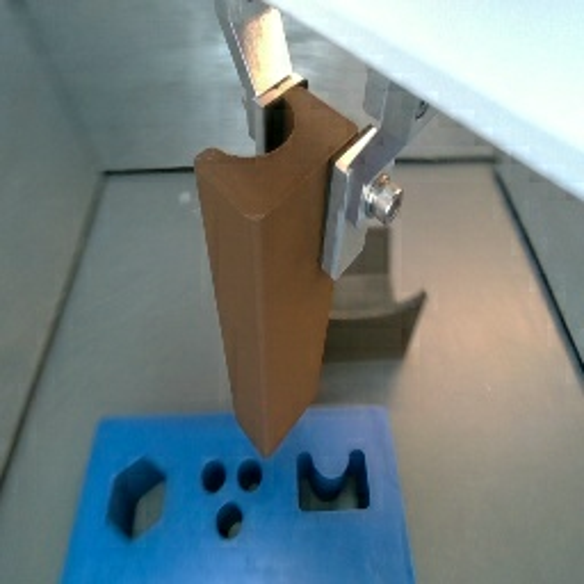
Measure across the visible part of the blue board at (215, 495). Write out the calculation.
Actual size ≈ 22.6 cm
Edge pixels: (83, 495), (400, 495)
Size in pixels = 400 - 83 = 317 px
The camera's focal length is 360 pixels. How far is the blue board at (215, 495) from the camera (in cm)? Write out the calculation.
Depth = focal length × actual size / size in pixels = 360 × 22.6 / 317 = 25.7 cm
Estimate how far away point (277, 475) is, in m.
0.258
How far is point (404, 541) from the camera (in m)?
0.236
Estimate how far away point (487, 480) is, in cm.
30.0
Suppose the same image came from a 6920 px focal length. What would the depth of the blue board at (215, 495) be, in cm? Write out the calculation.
Depth = focal length × actual size / size in pixels = 6920 × 22.6 / 317 = 493.4 cm
